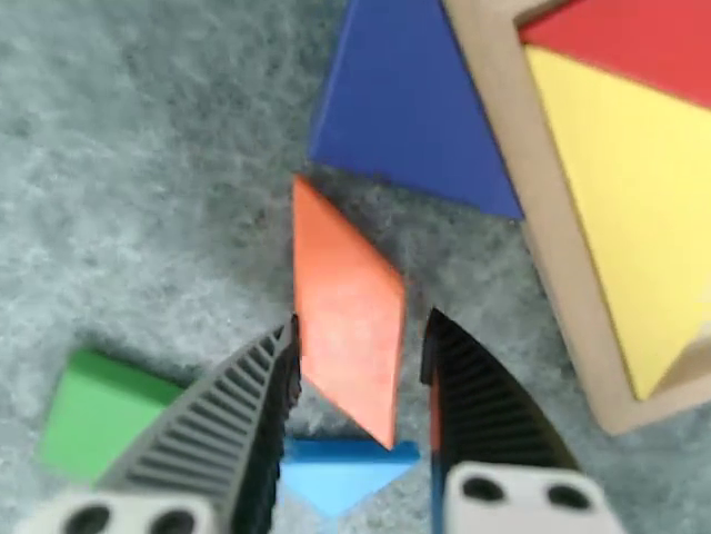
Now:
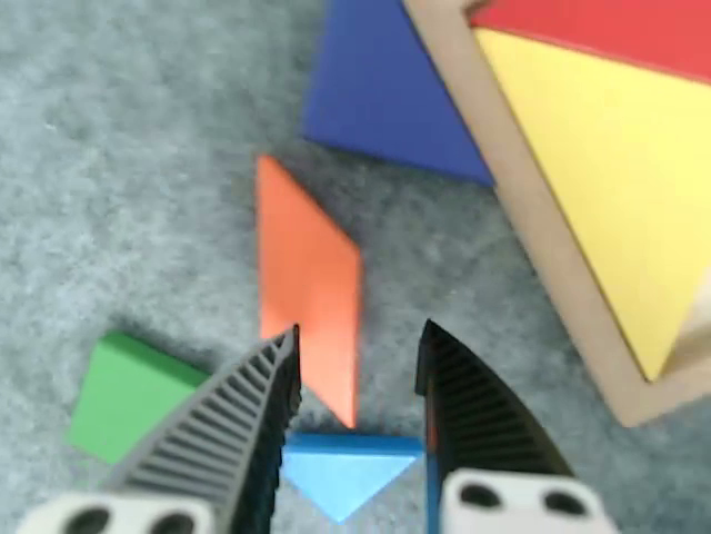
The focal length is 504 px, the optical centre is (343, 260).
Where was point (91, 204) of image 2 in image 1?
[41, 211]
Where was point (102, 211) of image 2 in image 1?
[56, 221]
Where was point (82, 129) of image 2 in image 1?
[20, 123]
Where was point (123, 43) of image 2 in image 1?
[73, 19]
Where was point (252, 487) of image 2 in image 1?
on the gripper
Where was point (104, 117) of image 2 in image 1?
[53, 112]
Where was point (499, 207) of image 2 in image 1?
[518, 232]
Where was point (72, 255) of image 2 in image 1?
[21, 267]
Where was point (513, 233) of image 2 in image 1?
[533, 257]
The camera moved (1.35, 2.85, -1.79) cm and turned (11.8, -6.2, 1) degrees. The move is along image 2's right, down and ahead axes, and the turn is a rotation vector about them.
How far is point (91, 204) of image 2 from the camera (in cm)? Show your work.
Same point in image 1: (41, 211)
Lens distortion: small
With the camera's turn undone = (41, 211) rotated by (-11.8, 6.2, -1) degrees = (111, 320)
Parallax in y = 320 − 204 = 116 px
Pixels from centre = 320 − 260 = 60 px
Depth = (focal length × move down − pixels from centre × move ahead) ÷ parallax = (504 × 2.85 − 60 × (-1.79)) ÷ 116 = (1436.4 − (-107.4)) ÷ 116 = 1543.8 ÷ 116 = 13.3 cm
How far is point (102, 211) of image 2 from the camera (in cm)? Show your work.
Same point in image 1: (56, 221)
Lens distortion: small
With the camera's turn undone = (56, 221) rotated by (-11.8, 6.2, -1) degrees = (123, 329)
Parallax in y = 329 − 211 = 118 px
Pixels from centre = 329 − 260 = 69 px
Depth = (focal length × move down − pixels from centre × move ahead) ÷ parallax = (504 × 2.85 − 69 × (-1.79)) ÷ 118 = (1436.4 − (-123.51)) ÷ 118 = 1559.91 ÷ 118 = 13.2 cm
